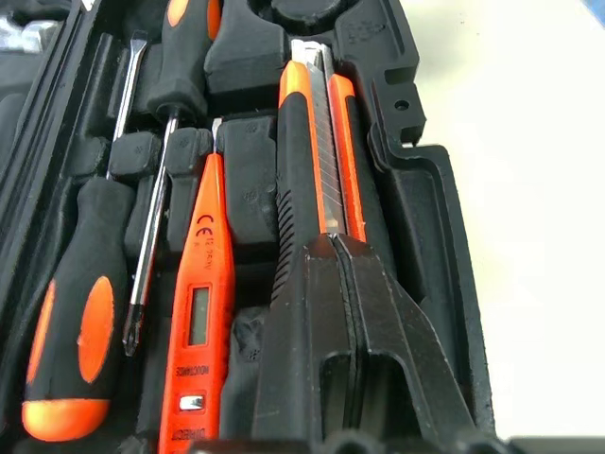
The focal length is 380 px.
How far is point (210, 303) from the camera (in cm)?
10.2
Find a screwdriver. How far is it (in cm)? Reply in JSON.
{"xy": [74, 358], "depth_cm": 9.7}
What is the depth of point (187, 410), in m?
0.090
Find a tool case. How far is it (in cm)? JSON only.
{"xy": [421, 364], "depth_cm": 5.8}
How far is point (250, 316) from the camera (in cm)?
10.0
